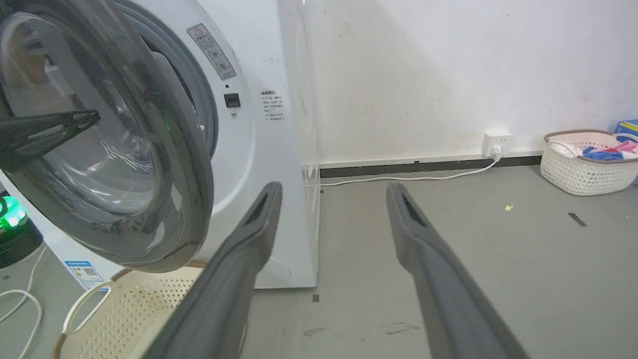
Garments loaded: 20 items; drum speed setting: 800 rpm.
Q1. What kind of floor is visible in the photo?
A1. It is a plain grey floor with a few small marks and bits of debris.

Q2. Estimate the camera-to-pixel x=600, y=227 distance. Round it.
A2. Measured from the camera, pixel x=600, y=227 is 0.74 metres away.

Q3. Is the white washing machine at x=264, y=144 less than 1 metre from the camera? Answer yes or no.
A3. yes

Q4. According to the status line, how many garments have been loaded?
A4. 20 items have been loaded.

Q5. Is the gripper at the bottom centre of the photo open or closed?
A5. It is open

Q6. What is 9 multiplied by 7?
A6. 9 multiplied by 7 is 63.

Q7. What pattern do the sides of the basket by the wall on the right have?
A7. Many small holes

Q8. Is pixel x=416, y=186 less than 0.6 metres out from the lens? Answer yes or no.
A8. no

